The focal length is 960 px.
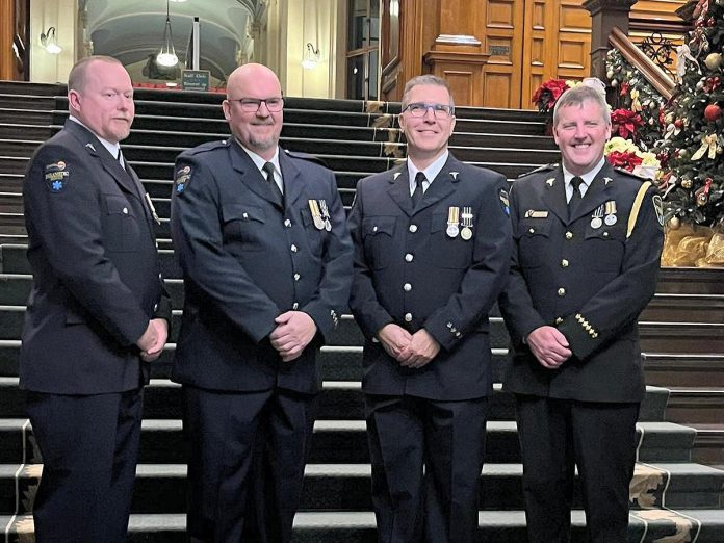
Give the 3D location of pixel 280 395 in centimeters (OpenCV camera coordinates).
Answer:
(-23, 35, 267)

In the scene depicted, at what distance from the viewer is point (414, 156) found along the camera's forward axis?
9.36 feet

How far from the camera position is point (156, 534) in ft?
10.4

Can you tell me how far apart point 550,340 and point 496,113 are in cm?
481

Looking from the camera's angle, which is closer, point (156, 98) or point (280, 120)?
point (280, 120)

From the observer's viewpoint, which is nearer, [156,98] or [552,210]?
[552,210]

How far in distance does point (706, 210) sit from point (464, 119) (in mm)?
2483

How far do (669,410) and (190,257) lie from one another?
2.41m

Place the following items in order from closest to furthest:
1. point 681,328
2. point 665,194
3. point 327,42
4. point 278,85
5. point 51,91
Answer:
point 278,85 → point 681,328 → point 665,194 → point 51,91 → point 327,42

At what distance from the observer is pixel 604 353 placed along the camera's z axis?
277cm

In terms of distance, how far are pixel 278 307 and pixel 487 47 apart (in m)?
7.10

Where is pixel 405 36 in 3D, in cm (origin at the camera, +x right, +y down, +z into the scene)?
(40, -215, 879)

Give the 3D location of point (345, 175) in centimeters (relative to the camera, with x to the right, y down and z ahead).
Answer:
(-10, -59, 588)

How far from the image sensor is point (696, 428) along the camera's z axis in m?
4.00

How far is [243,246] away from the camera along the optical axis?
8.75 feet

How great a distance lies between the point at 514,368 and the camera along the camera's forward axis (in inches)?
111

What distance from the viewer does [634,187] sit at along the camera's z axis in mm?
2848

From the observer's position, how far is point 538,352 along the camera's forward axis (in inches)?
107

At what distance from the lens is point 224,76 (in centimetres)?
2136

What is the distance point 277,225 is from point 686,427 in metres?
2.16

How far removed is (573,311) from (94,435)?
53.9 inches

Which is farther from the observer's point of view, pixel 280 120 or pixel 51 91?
pixel 51 91

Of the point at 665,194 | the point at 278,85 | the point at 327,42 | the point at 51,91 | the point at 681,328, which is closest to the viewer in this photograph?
the point at 278,85
